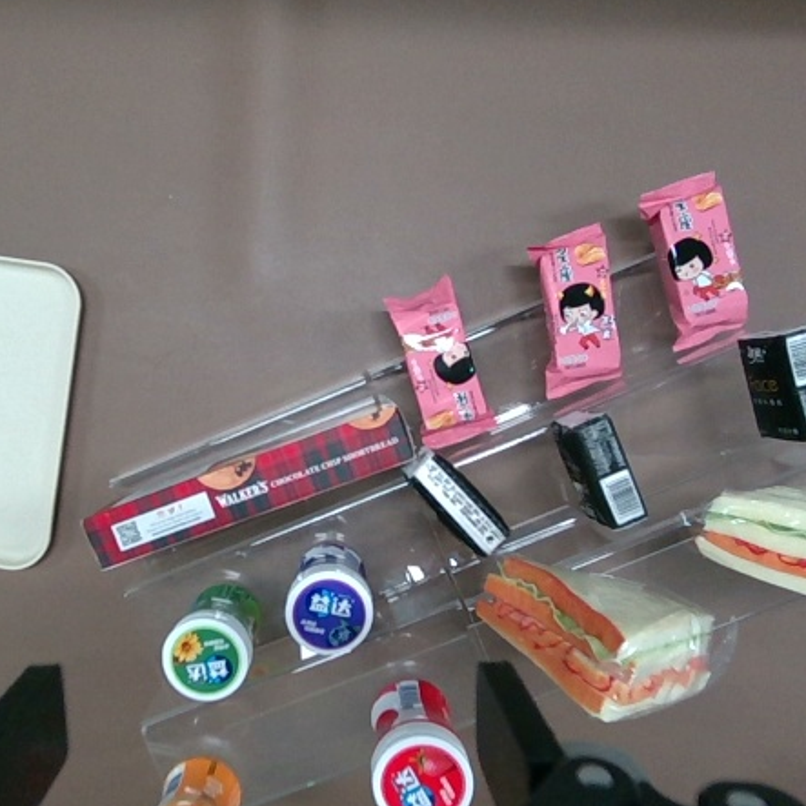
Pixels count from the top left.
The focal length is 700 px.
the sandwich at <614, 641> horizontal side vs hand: Right.
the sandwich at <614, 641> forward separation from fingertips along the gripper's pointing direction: 18.0 cm.
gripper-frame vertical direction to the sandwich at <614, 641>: Down.
